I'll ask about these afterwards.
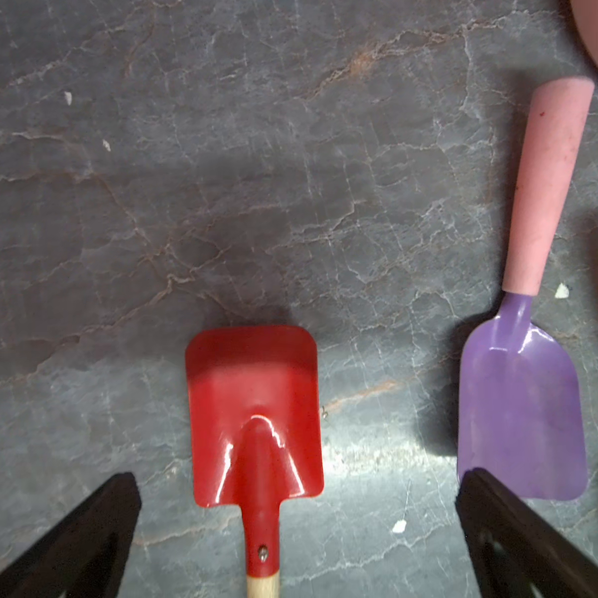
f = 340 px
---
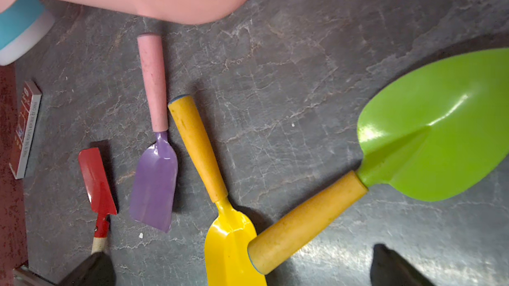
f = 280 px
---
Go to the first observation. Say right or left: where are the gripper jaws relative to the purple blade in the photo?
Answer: Left.
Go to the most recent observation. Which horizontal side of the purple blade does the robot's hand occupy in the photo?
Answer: Right.
